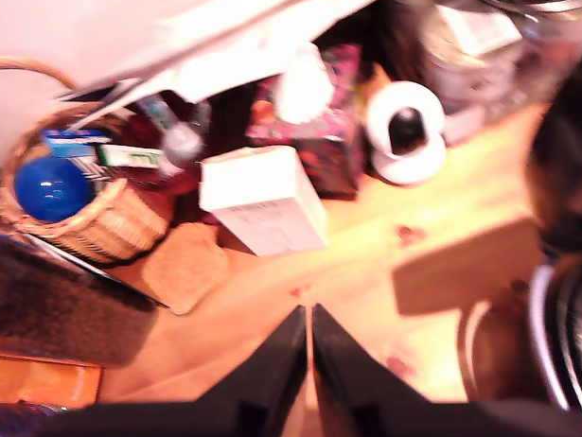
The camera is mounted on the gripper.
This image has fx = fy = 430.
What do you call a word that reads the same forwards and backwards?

A palindrome

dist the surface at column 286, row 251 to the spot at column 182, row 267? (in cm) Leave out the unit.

13.3

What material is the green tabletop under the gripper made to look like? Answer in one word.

Wood, but it isn't green

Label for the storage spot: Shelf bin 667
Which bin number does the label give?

Bin 667

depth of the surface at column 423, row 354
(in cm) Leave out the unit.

42.7

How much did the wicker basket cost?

Can't tell from the photo

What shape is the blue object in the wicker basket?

Round, like a ball

